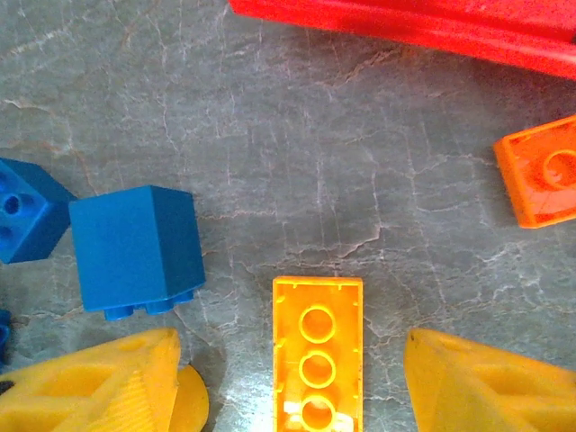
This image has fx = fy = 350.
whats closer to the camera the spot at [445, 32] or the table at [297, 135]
the spot at [445, 32]
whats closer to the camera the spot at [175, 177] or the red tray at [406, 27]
the red tray at [406, 27]
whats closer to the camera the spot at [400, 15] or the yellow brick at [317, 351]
the spot at [400, 15]
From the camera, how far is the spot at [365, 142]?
approx. 13.6 cm
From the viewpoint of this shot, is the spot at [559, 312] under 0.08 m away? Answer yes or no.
no
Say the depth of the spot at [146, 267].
approx. 11.5 cm
